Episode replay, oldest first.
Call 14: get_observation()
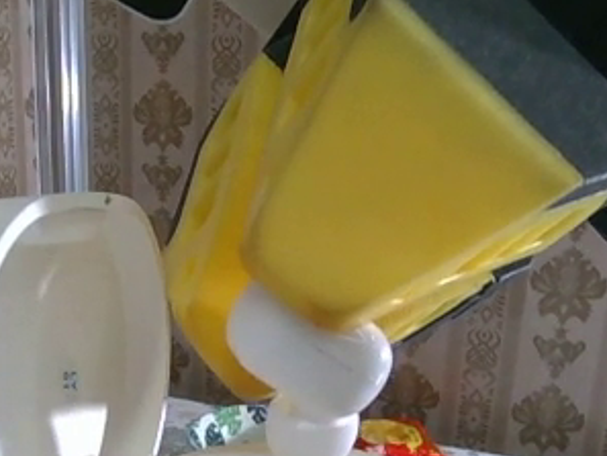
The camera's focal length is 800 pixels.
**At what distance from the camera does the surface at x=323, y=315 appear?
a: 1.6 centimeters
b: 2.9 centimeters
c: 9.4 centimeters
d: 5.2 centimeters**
c

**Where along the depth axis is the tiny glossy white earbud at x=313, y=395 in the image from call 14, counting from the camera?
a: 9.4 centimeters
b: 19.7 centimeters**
a

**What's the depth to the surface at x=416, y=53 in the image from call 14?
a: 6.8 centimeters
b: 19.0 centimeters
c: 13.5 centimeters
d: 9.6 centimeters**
d

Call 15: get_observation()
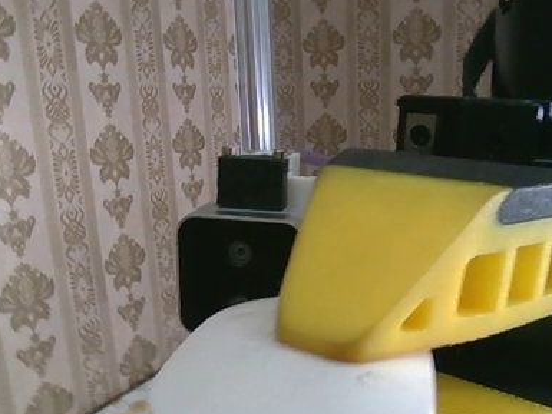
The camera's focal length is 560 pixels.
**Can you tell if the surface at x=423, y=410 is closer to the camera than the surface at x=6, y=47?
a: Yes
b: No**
a

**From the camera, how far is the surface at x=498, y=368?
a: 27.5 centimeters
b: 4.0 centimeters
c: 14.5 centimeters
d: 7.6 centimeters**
c

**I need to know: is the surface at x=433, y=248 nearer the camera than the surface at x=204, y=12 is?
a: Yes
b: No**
a

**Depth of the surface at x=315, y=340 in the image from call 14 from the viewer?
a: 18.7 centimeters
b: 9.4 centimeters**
b

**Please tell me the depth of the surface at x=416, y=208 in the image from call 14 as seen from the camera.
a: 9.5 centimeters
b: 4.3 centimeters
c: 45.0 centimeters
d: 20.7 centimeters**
a

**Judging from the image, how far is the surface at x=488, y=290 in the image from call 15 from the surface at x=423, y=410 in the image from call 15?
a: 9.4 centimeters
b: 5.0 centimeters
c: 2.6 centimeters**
c

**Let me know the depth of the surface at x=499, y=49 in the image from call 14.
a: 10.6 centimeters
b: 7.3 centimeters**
a

